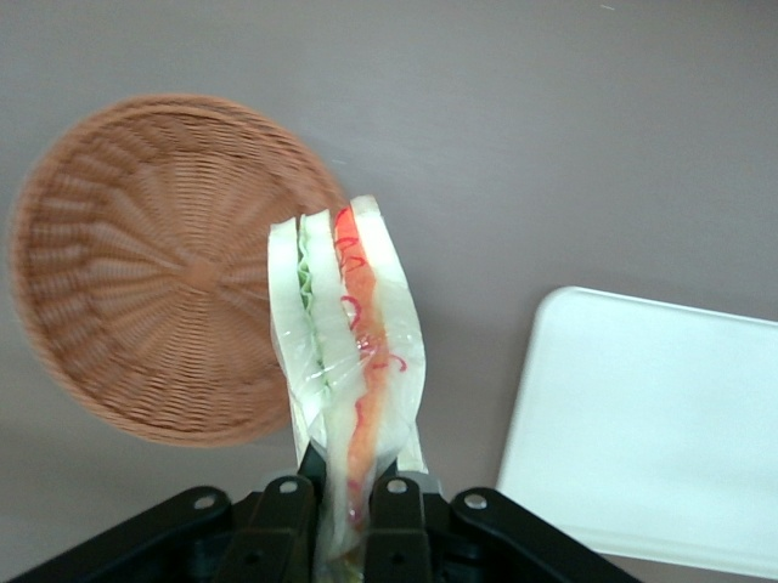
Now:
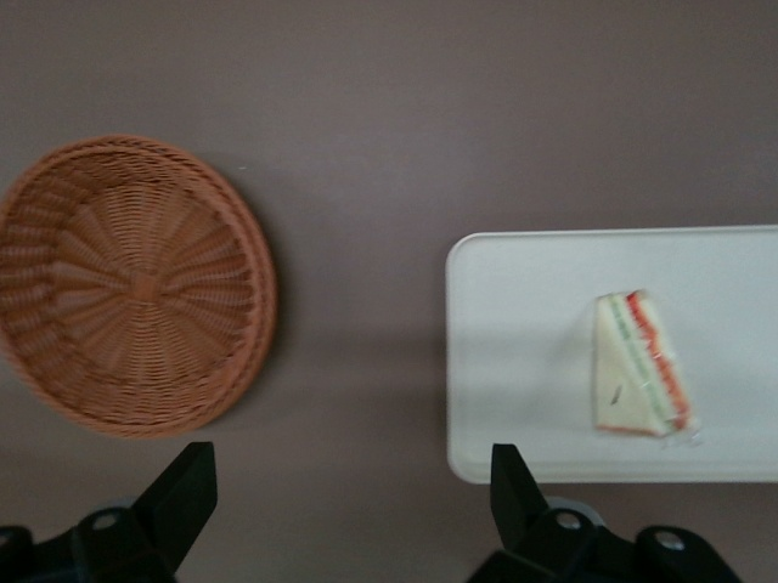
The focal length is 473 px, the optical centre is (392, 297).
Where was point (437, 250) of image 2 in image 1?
[528, 294]
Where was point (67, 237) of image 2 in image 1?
[119, 197]
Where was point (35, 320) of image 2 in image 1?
[63, 286]
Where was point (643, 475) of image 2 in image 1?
[680, 559]
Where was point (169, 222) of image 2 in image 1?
[245, 206]
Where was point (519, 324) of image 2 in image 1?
[596, 388]
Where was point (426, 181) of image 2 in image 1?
[535, 221]
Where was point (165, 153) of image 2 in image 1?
[268, 132]
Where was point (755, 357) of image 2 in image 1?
out of view
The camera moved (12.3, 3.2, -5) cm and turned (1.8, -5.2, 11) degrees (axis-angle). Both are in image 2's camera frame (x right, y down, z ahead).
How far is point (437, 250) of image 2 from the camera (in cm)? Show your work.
Match in image 1: (528, 294)
Lens distortion: small
Without the rotation = (528, 294) rotated by (-1.8, 5.2, -11) degrees = (574, 278)
Disparity in x = 574 - 437 = 137 px
Pixels from centre = 574 - 392 = 182 px
Depth = (focal length * move right - pixels from centre * move ahead) / disparity = (473 * 12.3 - 182 * (-5)) / 137 = (5817.9 - (-910)) / 137 = 6727.9 / 137 = 49.1 cm
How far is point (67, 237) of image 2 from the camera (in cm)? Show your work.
Match in image 1: (119, 197)
Lens distortion: small
Without the rotation = (119, 197) rotated by (-1.8, 5.2, -11) degrees = (163, 264)
Disparity in x = 163 - 67 = 96 px
Pixels from centre = 163 - 392 = -229 px
Depth = (focal length * move right - pixels from centre * move ahead) / disparity = (473 * 12.3 - (-229) * (-5)) / 96 = (5817.9 - 1145) / 96 = 4672.9 / 96 = 48.7 cm
